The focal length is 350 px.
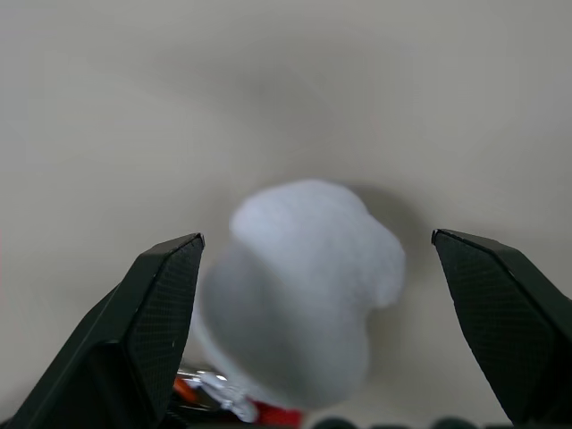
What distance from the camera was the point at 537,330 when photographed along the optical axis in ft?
0.205

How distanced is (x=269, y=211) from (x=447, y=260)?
53 mm

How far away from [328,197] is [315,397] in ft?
0.190

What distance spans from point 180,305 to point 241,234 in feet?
0.110

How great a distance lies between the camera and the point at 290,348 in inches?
3.78

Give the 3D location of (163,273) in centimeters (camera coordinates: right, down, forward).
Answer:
(-2.5, 1.2, 7.3)

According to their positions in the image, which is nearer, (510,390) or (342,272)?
(510,390)

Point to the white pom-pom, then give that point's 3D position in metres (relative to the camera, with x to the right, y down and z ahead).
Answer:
(304,285), at (0.006, 0.020, 0.100)

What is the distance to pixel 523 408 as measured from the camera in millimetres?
67

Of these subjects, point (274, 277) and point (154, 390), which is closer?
point (154, 390)

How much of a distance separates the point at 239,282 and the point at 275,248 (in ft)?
0.048

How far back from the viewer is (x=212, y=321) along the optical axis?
0.332ft

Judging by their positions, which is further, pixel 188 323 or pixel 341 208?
pixel 341 208

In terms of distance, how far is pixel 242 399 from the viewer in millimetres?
105

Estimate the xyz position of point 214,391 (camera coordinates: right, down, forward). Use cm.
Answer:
(-2.1, 5.4, 10.7)

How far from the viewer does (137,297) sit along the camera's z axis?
6.6cm

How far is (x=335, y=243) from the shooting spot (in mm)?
105

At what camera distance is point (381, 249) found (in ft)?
0.357
